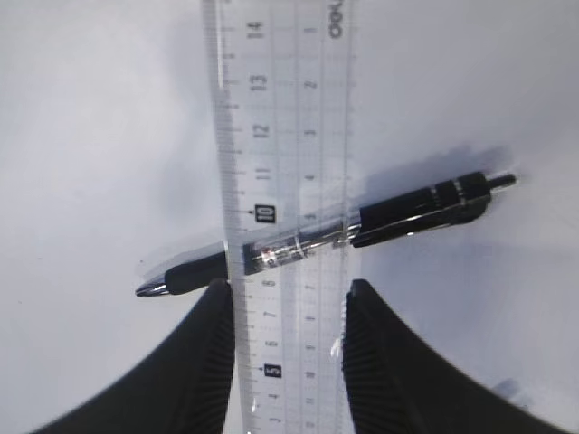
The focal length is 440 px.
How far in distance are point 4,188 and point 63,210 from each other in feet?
0.093

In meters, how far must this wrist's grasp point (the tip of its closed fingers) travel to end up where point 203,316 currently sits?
0.031

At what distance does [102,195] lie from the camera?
18.2 cm

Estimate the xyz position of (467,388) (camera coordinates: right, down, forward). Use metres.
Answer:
(0.028, 0.030, 0.071)

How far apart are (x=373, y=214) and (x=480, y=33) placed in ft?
0.220

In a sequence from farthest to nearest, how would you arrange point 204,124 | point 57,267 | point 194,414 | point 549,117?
1. point 57,267
2. point 204,124
3. point 549,117
4. point 194,414

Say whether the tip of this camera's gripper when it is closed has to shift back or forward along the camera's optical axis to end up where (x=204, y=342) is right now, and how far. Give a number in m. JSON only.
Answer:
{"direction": "back", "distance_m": 0.035}

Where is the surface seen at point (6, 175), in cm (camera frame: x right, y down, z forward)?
(-12.0, -1.0, 18.9)

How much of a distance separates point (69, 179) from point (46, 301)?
61 mm

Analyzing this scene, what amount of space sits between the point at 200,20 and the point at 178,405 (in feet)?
0.426

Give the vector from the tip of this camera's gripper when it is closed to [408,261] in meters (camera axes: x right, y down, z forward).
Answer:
(0.045, -0.002, 0.045)

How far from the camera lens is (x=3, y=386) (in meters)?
0.223

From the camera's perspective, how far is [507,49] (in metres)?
0.141

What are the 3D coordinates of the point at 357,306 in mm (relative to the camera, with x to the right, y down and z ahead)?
(15, 24, 100)

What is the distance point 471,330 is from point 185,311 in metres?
0.115

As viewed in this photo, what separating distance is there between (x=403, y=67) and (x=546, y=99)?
46 millimetres

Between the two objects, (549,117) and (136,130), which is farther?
(136,130)

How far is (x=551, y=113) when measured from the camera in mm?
144

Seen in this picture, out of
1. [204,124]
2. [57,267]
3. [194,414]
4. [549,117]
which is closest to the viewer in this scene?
[194,414]

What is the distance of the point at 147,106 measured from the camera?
0.551 ft

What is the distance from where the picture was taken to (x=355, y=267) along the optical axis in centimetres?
17.0

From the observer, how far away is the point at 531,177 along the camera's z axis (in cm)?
15.0

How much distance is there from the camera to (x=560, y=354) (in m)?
0.167

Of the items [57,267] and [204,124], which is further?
[57,267]

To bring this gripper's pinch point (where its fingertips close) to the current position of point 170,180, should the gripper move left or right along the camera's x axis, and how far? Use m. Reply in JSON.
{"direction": "left", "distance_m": 0.046}

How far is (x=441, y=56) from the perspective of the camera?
144 mm
